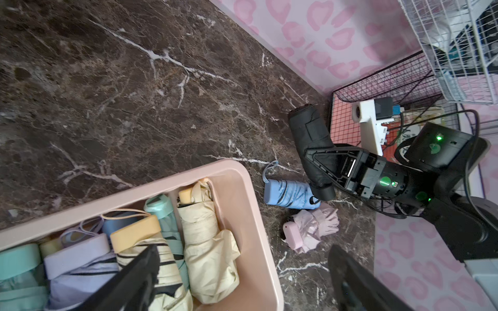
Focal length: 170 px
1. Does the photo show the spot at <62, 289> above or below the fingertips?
below
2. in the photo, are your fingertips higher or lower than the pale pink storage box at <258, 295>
higher
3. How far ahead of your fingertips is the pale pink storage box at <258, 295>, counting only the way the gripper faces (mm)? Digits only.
78
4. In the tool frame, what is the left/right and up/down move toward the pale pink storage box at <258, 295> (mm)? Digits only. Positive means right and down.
22, 198
